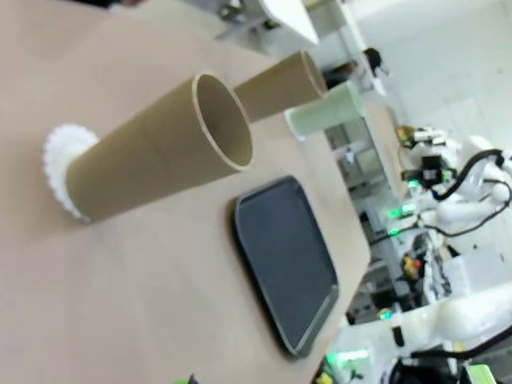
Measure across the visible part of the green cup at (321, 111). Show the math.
Real size ≈ 17.1 cm
Edges: (289, 123), (359, 98)
Size in pixels = √((359 - 289)² + (123 - 98)²) = 74 px
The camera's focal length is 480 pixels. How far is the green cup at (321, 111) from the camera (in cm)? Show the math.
Depth = focal length × real size / size in pixels = 480 × 17.1 / 74 = 110.9 cm
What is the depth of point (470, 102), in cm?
514.5
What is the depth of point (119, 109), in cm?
51.0
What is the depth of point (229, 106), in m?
0.40
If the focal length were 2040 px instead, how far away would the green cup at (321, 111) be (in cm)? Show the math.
Depth = focal length × real size / size in pixels = 2040 × 17.1 / 74 = 471.4 cm
